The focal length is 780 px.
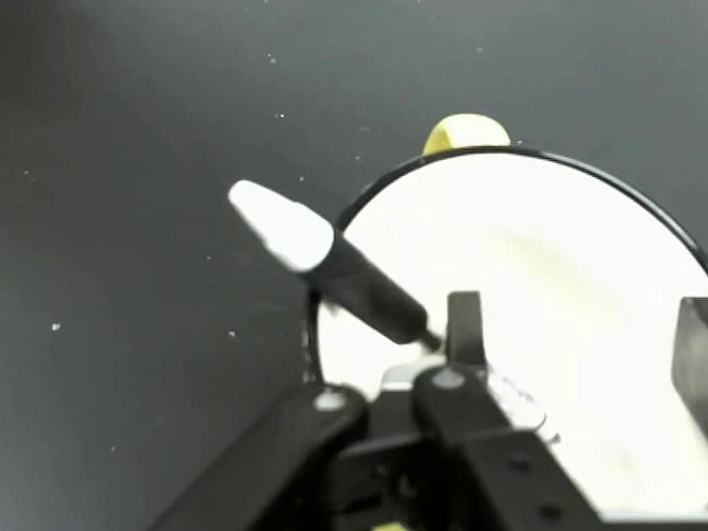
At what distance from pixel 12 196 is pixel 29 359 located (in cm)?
7.4

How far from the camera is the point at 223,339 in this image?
26.8 centimetres

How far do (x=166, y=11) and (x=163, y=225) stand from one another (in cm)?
12.5

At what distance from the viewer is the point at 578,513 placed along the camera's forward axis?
85 mm

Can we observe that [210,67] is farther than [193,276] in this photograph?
Yes

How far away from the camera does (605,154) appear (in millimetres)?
299

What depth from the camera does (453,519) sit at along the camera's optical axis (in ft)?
0.34

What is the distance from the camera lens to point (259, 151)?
1.031 feet

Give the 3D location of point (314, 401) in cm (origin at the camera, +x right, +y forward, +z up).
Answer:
(-0.6, 11.9, -2.0)

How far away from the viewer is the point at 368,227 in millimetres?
195

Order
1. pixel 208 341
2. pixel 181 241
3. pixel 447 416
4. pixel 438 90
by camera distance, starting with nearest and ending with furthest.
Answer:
pixel 447 416, pixel 208 341, pixel 181 241, pixel 438 90

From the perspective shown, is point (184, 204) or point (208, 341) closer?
point (208, 341)

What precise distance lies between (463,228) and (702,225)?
13.3 cm

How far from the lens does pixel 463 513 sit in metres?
0.10

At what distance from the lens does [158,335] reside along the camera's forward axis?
0.890 feet

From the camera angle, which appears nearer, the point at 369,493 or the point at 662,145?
the point at 369,493

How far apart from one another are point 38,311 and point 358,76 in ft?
0.51

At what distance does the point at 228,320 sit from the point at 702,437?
161 mm

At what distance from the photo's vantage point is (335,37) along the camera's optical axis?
0.35 meters

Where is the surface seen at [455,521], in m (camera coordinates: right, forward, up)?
(0.013, 0.102, -0.034)

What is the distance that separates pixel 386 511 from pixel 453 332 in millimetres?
38

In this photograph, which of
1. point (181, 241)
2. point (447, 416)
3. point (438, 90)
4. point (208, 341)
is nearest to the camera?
point (447, 416)

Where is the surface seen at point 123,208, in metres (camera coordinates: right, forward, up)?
(-0.085, 0.304, 0.022)
